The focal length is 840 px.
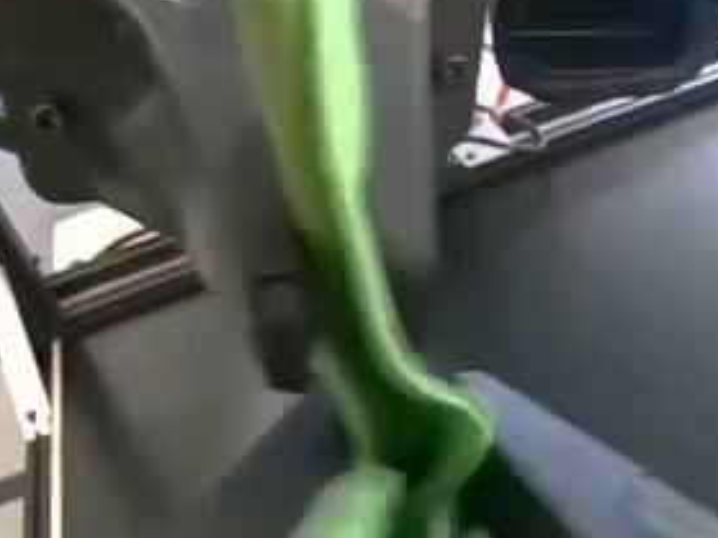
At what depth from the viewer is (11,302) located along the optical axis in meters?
0.692

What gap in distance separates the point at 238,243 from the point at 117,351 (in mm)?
667

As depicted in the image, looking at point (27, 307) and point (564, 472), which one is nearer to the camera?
point (564, 472)

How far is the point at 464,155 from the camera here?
2.602 ft

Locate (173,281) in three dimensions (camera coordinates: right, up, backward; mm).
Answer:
(-168, -12, -762)

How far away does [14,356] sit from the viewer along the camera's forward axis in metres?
0.682

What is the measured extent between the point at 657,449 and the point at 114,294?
0.483 meters

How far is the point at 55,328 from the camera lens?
29.28 inches

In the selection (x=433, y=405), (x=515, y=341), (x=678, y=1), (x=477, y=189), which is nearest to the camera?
(x=433, y=405)

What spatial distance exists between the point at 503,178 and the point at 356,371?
721 mm

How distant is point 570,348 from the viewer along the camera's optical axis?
23.72 inches

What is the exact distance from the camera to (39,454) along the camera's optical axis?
0.651 metres

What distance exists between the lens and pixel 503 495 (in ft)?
0.286

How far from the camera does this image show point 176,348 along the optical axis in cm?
70.6

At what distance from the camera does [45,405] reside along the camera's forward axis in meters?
0.676

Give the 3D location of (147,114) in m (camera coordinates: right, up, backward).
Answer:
(-0.030, 0.022, -0.119)

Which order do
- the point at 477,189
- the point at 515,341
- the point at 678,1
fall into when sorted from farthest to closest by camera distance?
the point at 477,189 → the point at 515,341 → the point at 678,1

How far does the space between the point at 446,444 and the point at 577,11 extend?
108mm

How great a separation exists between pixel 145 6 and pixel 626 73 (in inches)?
4.04

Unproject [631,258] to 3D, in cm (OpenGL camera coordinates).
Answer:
(21.2, 0.8, -65.9)

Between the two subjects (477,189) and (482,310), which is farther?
(477,189)

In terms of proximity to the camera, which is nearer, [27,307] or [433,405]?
[433,405]

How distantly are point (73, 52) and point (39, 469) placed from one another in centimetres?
59.1
